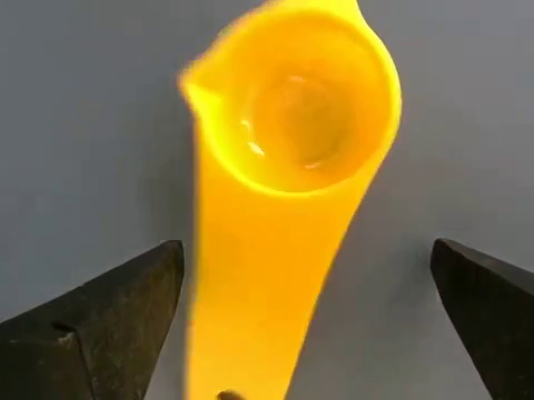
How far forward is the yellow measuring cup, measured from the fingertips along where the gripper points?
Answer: 1.4 centimeters
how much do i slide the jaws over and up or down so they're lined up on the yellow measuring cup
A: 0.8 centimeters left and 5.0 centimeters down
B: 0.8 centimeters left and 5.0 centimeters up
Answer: B
